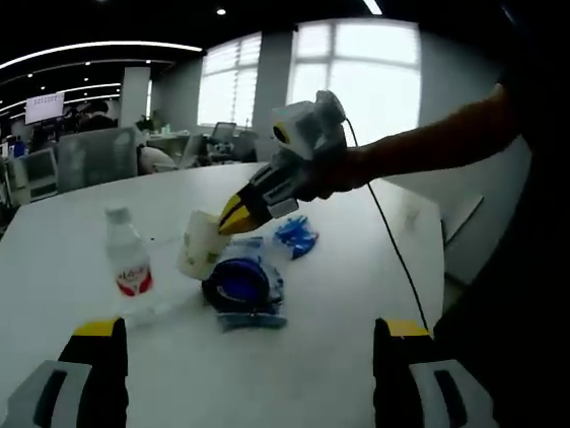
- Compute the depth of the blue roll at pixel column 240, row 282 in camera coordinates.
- Around 351 mm
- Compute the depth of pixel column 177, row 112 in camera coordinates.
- Around 4549 mm
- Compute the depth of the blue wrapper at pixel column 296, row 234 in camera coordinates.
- Around 528 mm
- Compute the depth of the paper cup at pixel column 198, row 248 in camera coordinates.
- Around 268 mm
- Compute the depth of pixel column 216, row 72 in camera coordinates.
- Around 3599 mm
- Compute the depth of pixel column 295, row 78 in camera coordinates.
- Around 2683 mm
